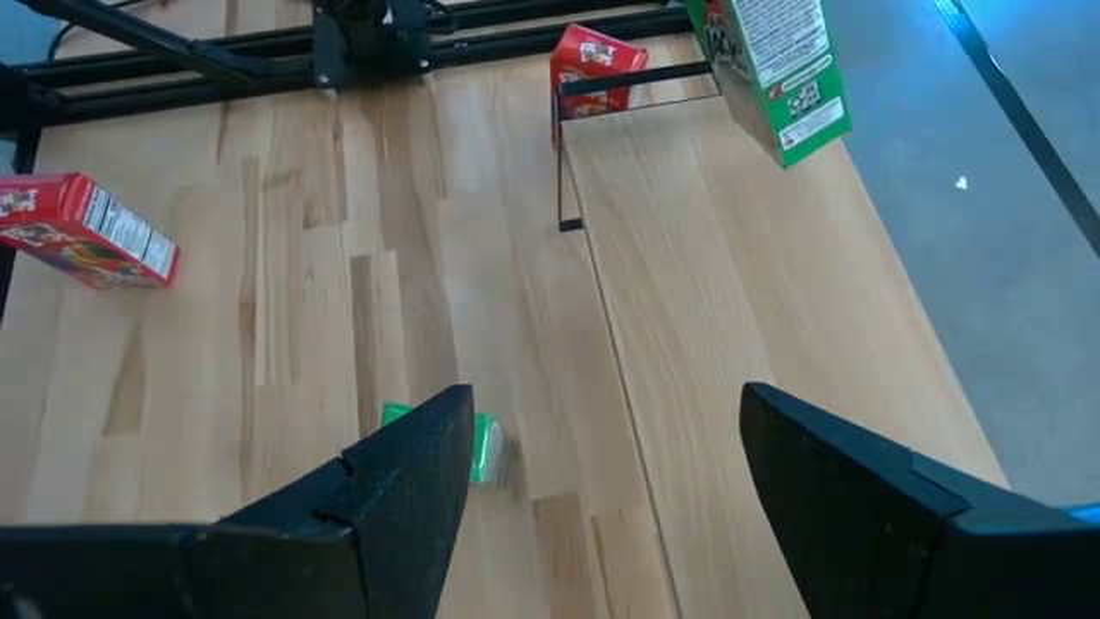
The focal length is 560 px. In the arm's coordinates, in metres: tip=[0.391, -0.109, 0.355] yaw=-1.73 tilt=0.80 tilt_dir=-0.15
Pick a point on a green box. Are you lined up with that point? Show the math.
Green box: at (765, 40)
Where the gripper would land if lowered vertically: (577, 533)
Offset right in the image ~ 0.092 m
Offset up in the image ~ 0.211 m
Image right, in the arm's axes = (cos(yaw), sin(yaw)) = (cos(-1.73), sin(-1.73)) = (-0.159, -0.987)
Image up, in the arm's axes = (-sin(yaw), cos(yaw)) = (0.987, -0.159)
Move = offset right * image right + offset up * image up = 0.092 * (-0.159, -0.987) + 0.211 * (0.987, -0.159) = (0.194, -0.124) m
Goal = tip + move = (0.391, -0.109) + (0.194, -0.124) = (0.585, -0.233) m
Distance to move = sqrt(0.194**2 + (-0.124)**2) = 0.230 m
Lined up (within 0.02 m)? 0.230 >= 0.02, so no
